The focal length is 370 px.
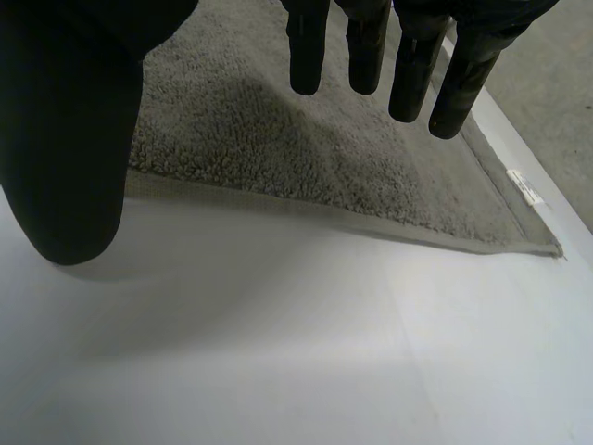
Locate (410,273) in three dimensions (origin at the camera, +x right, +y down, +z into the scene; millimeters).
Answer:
(61, 28, 189)

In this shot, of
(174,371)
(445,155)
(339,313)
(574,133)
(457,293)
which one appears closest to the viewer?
(174,371)

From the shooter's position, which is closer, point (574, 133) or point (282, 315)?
point (282, 315)

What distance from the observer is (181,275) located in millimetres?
125

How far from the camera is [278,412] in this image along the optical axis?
0.392ft

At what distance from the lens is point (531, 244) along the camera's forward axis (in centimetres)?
30.7

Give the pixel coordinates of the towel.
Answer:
[279, 149]

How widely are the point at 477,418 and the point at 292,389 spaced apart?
9.7 cm

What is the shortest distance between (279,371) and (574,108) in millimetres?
706

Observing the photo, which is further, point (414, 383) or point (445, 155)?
point (445, 155)

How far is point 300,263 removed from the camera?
0.15 meters

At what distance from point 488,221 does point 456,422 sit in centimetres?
16.4

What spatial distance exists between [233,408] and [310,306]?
0.05m

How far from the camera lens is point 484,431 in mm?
162

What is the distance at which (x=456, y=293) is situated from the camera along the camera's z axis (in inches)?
8.05

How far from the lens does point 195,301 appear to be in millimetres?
124

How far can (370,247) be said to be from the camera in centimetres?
18.1

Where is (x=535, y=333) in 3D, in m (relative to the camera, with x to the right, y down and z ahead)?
(0.157, 0.074, 0.235)
